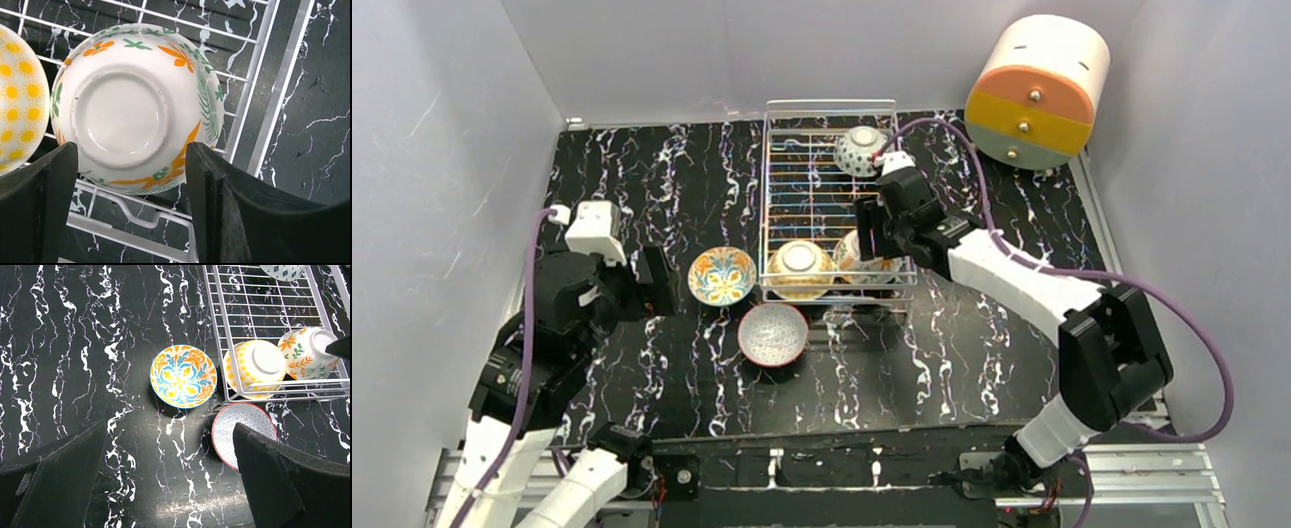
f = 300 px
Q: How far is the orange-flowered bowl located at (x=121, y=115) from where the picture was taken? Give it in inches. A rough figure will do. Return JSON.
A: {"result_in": 6}
